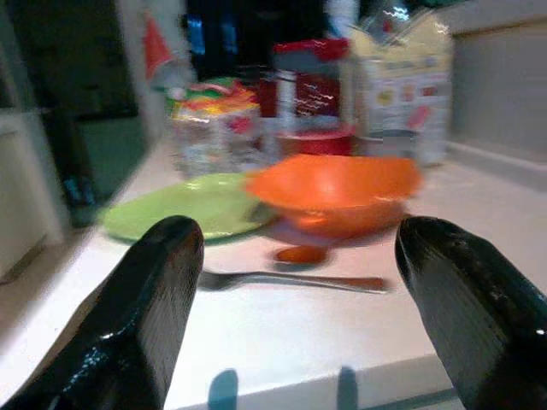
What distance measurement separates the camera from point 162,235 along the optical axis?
8.3 centimetres

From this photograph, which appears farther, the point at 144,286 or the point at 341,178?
the point at 341,178

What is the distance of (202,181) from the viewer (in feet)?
1.80

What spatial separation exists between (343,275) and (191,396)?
0.489ft

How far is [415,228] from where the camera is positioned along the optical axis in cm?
8.9

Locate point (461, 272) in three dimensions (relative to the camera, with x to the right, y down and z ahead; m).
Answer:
(0.038, 0.014, 0.069)

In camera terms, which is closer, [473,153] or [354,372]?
[354,372]

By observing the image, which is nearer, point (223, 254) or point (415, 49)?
point (223, 254)

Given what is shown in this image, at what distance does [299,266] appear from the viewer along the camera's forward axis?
1.007ft

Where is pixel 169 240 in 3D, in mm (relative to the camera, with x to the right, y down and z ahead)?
(-24, 9, 81)

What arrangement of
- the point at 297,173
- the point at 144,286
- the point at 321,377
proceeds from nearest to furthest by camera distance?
the point at 144,286
the point at 321,377
the point at 297,173

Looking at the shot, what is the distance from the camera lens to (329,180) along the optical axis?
0.44 metres

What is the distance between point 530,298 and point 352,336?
0.581 ft

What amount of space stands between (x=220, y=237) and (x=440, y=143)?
1.253 feet

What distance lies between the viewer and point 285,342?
22.2 centimetres

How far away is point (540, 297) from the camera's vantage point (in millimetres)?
61

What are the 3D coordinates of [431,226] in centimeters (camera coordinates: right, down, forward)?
(3.9, 0.7, 8.6)

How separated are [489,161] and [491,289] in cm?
50.3

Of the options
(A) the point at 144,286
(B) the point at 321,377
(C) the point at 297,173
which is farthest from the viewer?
(C) the point at 297,173

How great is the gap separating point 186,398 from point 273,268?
137 mm

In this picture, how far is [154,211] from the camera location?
466 mm

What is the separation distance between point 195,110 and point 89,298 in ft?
1.76

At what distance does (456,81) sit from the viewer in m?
0.54
